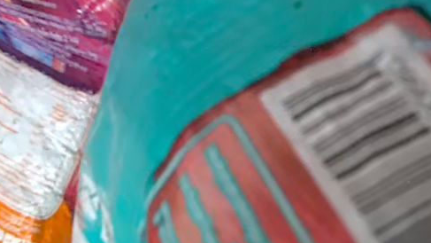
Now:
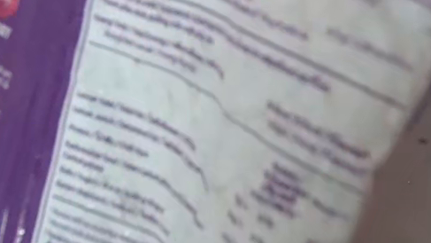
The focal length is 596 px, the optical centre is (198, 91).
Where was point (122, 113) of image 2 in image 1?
out of view
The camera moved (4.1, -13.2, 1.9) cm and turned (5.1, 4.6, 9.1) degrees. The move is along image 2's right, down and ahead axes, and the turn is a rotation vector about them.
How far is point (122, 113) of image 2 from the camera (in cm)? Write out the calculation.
In image 1: out of view, so can't triangulate
Depth ≈ 9.7 cm
